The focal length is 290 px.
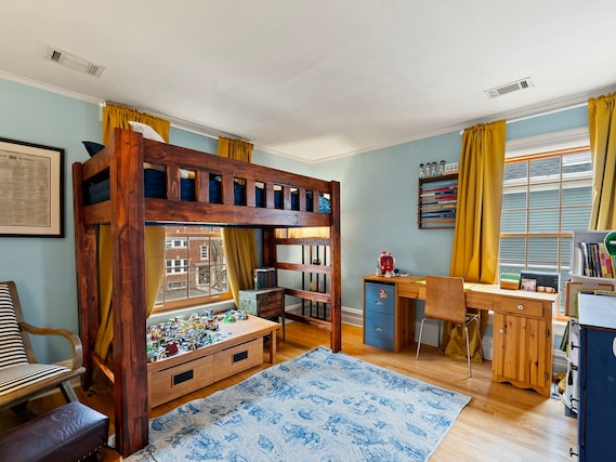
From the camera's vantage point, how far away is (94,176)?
2055 mm

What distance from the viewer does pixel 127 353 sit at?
61.5 inches

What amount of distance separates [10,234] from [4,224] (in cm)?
8

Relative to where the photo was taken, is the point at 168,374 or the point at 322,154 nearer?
the point at 168,374

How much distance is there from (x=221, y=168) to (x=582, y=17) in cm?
223

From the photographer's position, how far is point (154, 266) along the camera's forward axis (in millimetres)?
2743

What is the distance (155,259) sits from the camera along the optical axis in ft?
9.09

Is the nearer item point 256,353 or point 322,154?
point 256,353

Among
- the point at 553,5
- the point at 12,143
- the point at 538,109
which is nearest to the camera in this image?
the point at 553,5

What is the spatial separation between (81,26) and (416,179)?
3.21 m

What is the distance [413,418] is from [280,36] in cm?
259

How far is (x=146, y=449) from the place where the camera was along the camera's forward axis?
1630 mm

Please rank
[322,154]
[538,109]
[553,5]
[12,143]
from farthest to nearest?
[322,154], [538,109], [12,143], [553,5]

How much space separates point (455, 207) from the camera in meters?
3.13

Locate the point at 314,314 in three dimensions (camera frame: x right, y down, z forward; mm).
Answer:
(94, 1248, 4298)

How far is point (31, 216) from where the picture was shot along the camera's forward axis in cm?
219

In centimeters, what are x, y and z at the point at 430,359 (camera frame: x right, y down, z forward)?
(123, 130, 291)

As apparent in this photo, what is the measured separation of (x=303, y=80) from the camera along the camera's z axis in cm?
221

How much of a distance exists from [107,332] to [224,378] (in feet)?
3.39

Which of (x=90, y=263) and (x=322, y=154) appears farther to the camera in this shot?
(x=322, y=154)

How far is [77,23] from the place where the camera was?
1.60 meters

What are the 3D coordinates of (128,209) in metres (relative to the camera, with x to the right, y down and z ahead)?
(-0.97, -0.12, 1.54)

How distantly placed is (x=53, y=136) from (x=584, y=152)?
4.53 meters
